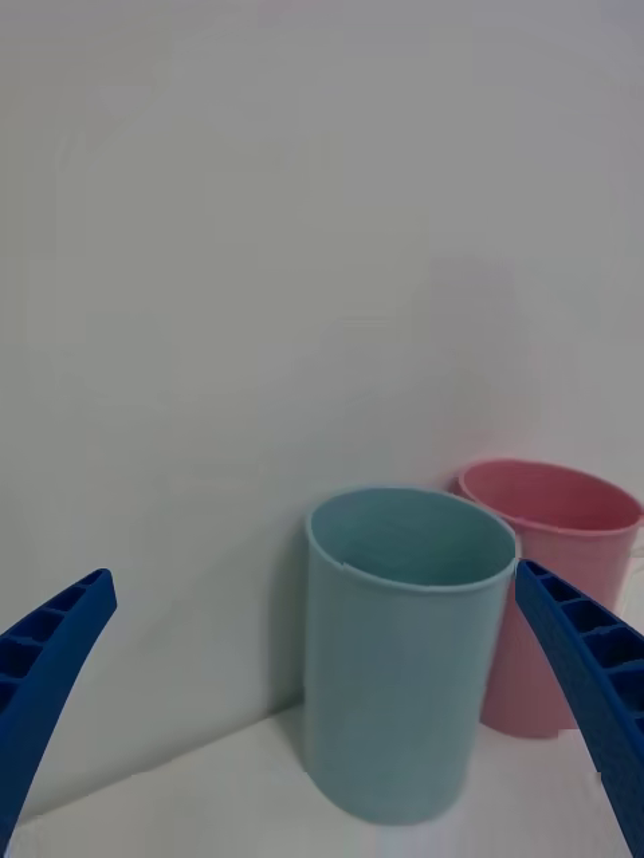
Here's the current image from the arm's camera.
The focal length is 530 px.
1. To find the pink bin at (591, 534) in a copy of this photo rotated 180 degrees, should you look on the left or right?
left
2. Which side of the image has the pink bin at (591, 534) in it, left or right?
right
